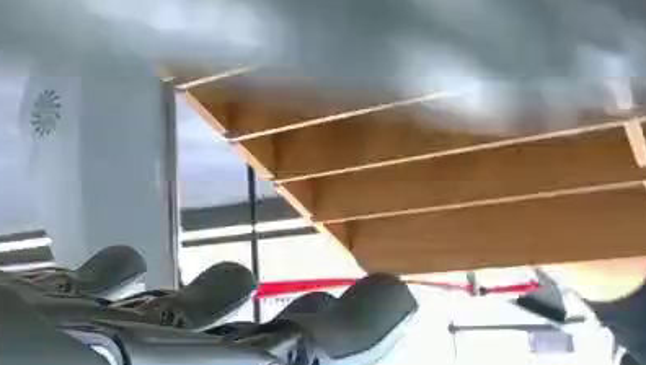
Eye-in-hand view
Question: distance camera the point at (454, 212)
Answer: ~9.3 inches

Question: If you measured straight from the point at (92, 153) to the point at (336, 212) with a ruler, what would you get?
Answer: ~45.5 inches

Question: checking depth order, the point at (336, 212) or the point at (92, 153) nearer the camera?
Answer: The point at (336, 212)

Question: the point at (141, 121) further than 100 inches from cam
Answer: No

